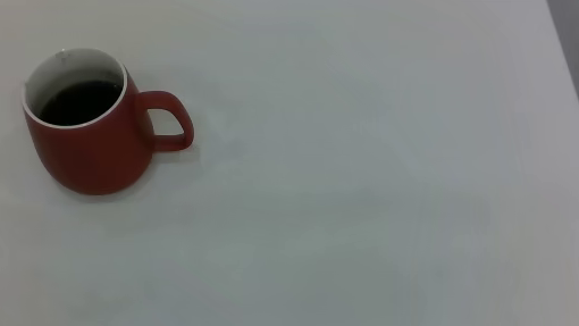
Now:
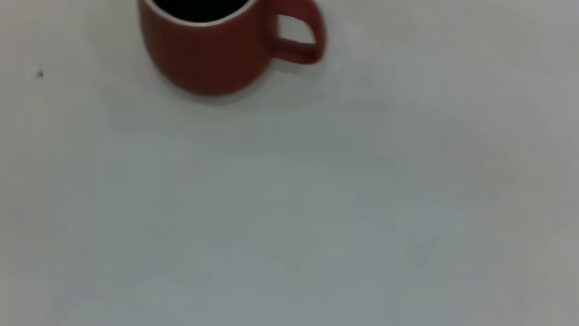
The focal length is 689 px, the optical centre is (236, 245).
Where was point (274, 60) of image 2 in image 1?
[156, 155]
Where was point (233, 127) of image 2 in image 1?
[133, 215]
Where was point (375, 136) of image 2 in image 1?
[253, 194]
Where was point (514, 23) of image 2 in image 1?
[339, 88]
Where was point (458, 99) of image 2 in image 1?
[311, 151]
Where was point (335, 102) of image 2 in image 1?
[213, 177]
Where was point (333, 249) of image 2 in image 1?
[241, 288]
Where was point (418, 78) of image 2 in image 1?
[275, 144]
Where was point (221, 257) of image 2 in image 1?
[146, 320]
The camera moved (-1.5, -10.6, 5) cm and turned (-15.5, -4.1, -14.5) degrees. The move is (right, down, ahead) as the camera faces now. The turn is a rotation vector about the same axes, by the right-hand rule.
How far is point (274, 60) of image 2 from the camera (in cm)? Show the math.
In image 1: (156, 155)
Lens distortion: small
Corrected for the turn = (156, 155) rotated by (15.5, 4.1, 14.5) degrees = (253, -56)
Parallax in y = -56 - 60 = -116 px
Pixels from centre = -56 - 245 = -301 px
Depth = (focal length * move down - pixels from centre * move ahead) / parallax = (689 * (-10.6) - (-301) * 5) / (-116) = (-7303.4 - (-1505)) / (-116) = -5798.4 / (-116) = 50.0 cm
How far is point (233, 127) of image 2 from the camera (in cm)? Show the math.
In image 1: (133, 215)
Lens distortion: small
Corrected for the turn = (133, 215) rotated by (15.5, 4.1, 14.5) degrees = (214, 4)
Parallax in y = 4 - 127 = -123 px
Pixels from centre = 4 - 245 = -241 px
Depth = (focal length * move down - pixels from centre * move ahead) / parallax = (689 * (-10.6) - (-241) * 5) / (-123) = (-7303.4 - (-1205)) / (-123) = -6098.4 / (-123) = 49.6 cm
